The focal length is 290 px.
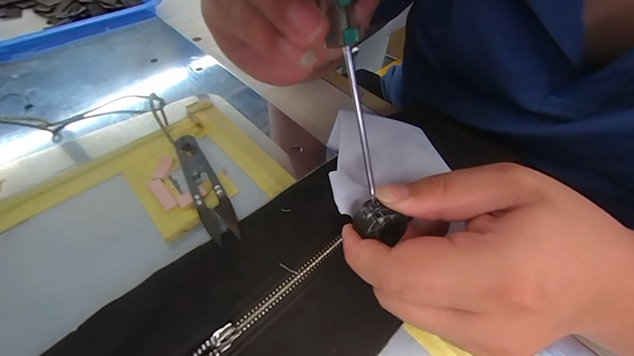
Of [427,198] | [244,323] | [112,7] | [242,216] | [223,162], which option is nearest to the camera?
[427,198]

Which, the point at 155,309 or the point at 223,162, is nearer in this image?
the point at 155,309

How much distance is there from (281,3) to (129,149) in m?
0.203

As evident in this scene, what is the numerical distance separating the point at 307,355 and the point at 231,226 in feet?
0.302

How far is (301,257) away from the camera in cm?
18.7

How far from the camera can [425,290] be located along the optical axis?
11.4cm

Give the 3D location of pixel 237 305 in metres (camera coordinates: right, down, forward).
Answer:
(-0.046, 0.074, 0.167)

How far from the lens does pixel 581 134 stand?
20.4cm

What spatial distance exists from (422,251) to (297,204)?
0.107 meters

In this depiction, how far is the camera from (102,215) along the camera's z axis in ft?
0.668

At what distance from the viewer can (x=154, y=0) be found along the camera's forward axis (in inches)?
15.45

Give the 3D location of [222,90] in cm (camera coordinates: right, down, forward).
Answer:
(-9.6, -8.9, 29.2)

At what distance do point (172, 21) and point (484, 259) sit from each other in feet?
1.569

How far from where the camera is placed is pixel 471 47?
0.233m

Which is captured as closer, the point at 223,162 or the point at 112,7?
the point at 223,162

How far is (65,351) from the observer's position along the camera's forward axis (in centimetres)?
14.9

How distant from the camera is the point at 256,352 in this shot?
151 millimetres

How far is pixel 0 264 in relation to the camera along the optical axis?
179mm

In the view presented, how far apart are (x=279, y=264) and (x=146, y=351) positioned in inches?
3.17

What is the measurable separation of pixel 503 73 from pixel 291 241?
21.7 cm

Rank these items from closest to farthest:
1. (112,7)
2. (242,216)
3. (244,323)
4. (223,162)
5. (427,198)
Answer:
(427,198) → (244,323) → (242,216) → (223,162) → (112,7)

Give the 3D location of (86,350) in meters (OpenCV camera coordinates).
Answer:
(-0.119, 0.089, 0.149)

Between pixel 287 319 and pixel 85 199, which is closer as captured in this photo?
pixel 287 319
